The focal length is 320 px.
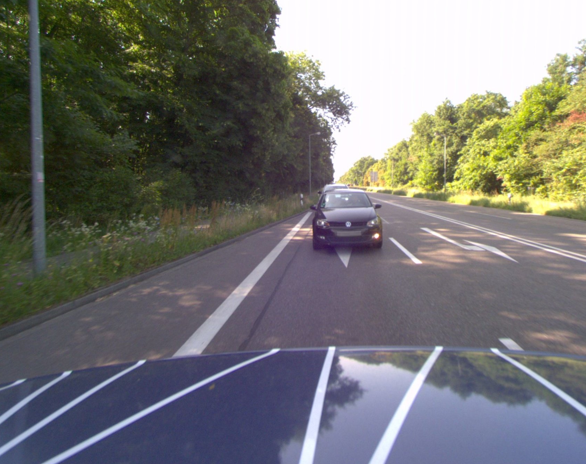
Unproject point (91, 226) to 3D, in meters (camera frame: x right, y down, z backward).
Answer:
(-6.01, -0.25, -10.52)

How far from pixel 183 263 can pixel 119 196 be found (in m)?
5.57

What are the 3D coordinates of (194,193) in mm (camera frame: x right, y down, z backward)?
(-4747, -1973, -16151)

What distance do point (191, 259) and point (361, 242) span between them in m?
3.82

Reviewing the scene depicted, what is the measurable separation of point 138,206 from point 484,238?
11777 mm

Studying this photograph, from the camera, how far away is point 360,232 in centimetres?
736

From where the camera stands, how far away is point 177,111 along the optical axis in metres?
15.8

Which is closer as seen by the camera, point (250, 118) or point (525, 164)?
point (250, 118)

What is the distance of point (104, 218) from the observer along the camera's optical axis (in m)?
10.9

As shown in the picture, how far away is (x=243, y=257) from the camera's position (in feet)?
26.2

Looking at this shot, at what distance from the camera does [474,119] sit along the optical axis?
144 feet

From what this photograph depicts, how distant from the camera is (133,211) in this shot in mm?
11285

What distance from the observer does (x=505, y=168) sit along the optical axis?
79.5 ft

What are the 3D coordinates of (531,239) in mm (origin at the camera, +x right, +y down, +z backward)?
(6995, 251, -8588)

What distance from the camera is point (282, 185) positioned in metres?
36.2

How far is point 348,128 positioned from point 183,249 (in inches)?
1406

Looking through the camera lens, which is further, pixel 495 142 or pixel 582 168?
pixel 495 142

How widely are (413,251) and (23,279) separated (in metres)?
7.10

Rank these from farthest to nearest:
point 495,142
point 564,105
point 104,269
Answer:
point 495,142 > point 564,105 > point 104,269

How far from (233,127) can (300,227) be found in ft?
22.6

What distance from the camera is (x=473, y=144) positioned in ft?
118

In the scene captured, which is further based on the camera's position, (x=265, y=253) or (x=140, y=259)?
(x=265, y=253)

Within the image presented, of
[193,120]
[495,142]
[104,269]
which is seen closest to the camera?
[104,269]
